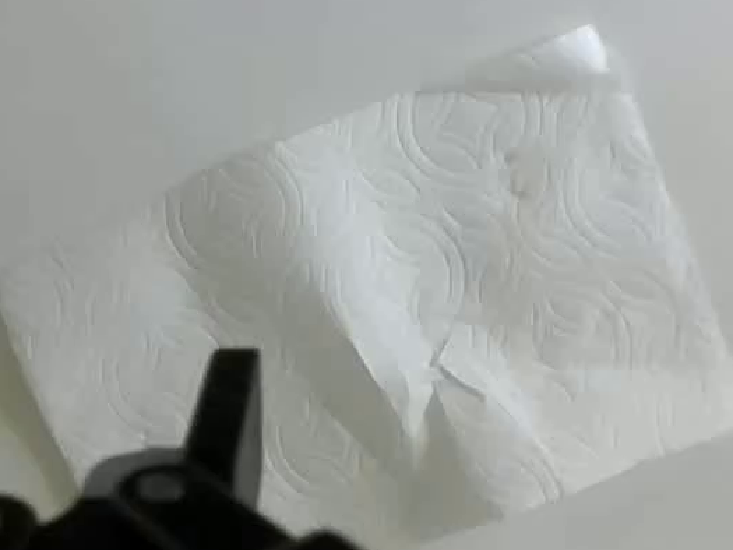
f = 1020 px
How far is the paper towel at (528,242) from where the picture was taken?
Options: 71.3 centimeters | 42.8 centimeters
42.8 centimeters

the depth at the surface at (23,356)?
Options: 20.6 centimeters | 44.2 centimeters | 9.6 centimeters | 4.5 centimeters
44.2 centimeters

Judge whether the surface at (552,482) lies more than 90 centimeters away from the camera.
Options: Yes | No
No

